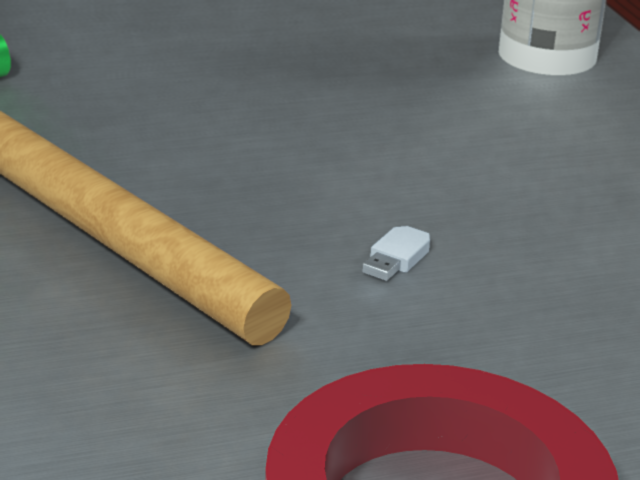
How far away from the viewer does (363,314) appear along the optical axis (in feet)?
1.82

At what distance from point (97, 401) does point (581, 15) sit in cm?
38.2

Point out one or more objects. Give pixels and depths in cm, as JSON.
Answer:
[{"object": "USB stick", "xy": [397, 252], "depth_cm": 58.3}]

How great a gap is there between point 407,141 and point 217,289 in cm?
19.3

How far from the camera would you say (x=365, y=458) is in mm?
475

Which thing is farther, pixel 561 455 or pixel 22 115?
pixel 22 115

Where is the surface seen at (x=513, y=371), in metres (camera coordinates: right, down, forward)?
(0.075, 0.051, 0.525)

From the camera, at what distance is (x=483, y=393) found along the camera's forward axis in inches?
18.63

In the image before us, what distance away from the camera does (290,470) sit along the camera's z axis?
435 mm

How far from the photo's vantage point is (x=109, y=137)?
0.68 metres

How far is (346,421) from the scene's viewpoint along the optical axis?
18.01 inches

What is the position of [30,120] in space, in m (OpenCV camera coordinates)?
(-0.148, -0.061, 0.692)

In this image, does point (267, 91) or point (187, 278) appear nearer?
point (187, 278)

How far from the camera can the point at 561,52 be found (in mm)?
758

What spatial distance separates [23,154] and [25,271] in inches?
2.62

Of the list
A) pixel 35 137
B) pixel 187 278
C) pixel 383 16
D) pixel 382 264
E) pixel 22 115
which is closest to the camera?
pixel 187 278

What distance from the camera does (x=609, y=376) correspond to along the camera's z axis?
1.721 ft

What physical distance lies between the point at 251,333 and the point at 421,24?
1.152 feet
